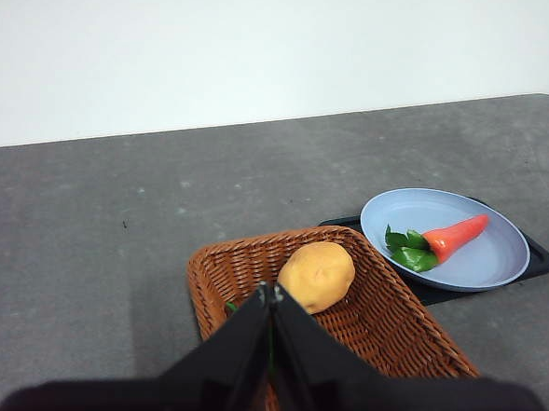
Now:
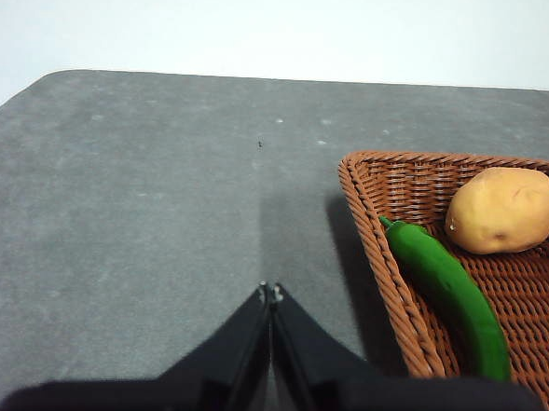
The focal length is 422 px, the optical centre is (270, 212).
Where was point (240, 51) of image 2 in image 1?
[93, 115]
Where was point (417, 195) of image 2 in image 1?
[256, 271]
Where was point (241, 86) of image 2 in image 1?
[100, 150]
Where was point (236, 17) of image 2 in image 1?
[81, 86]
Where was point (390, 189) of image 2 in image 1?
[234, 271]
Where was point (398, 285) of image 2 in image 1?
hidden
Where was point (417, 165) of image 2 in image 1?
[251, 249]
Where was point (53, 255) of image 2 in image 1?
out of view
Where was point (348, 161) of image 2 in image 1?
[193, 263]
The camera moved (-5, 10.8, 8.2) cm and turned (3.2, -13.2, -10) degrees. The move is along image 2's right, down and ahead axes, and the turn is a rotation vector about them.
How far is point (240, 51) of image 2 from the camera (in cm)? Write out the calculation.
Same point in image 1: (93, 115)
Lens distortion: small
Without the rotation = (93, 115) rotated by (-3.2, 13.2, 10) degrees = (216, 126)
Shift in y = 126 - 51 = 75 px
Pixels from centre = 126 - 212 = -86 px
Depth = (focal length * move down - pixels from centre * move ahead) / shift = (422 * 10.8 - (-86) * 8.2) / 75 = (4557.6 - (-705.2)) / 75 = 5262.8 / 75 = 70.2 cm
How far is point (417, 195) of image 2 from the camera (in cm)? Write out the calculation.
Same point in image 1: (256, 271)
Lens distortion: small
Without the rotation = (256, 271) rotated by (-3.2, 13.2, 10) degrees = (342, 302)
Shift in y = 302 - 195 = 107 px
Pixels from centre = 302 - 212 = 90 px
Depth = (focal length * move down - pixels from centre * move ahead) / shift = (422 * 10.8 - 90 * 8.2) / 107 = (4557.6 - 738) / 107 = 3819.6 / 107 = 35.7 cm
